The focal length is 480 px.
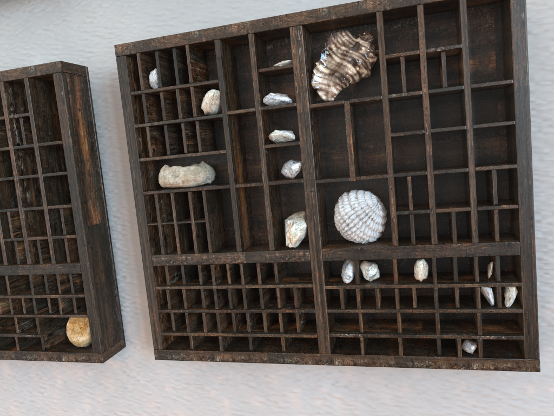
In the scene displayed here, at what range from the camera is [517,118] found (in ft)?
1.60

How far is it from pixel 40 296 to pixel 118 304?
106mm

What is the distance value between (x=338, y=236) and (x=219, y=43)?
0.28 m

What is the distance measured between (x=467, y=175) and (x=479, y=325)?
0.54ft

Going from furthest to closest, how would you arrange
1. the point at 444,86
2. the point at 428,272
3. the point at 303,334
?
1. the point at 303,334
2. the point at 428,272
3. the point at 444,86

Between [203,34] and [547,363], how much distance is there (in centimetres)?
56

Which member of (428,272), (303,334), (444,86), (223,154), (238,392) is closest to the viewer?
(444,86)

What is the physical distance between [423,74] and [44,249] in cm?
55

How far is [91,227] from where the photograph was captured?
2.18 feet

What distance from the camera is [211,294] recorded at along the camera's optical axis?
64 cm

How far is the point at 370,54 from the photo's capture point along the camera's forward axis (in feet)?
1.73

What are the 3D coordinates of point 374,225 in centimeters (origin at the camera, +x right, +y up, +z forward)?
(11, -2, 54)

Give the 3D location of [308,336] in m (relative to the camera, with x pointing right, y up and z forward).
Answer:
(0.04, -0.16, 0.58)

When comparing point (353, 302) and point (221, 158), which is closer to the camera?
point (353, 302)

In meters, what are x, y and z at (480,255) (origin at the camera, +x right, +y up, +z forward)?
(0.22, -0.05, 0.52)

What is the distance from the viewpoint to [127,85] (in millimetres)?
603

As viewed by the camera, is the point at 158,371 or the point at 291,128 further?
the point at 158,371

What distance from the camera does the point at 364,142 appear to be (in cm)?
58

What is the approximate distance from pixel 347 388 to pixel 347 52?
0.42 meters

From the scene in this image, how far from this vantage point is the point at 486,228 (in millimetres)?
560

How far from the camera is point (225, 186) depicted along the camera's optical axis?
585mm

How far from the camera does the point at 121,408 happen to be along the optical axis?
2.41ft

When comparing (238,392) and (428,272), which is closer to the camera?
(428,272)
